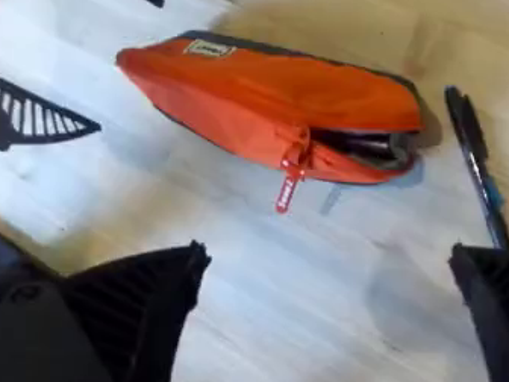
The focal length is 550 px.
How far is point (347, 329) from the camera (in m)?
0.427
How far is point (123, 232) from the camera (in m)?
0.501
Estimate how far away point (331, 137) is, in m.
0.353
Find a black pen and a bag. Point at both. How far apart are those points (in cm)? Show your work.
Black pen: at (476, 167), depth ≈ 39.2 cm
Bag: at (271, 99), depth ≈ 35.1 cm
Gap across the image ≈ 14.6 cm
Depth gap = 39.2 - 35.1 = 4.1 cm
Total distance = √(gap across the image² + depth gap²) = √(14.6² + 4.1²) = 15.2 cm
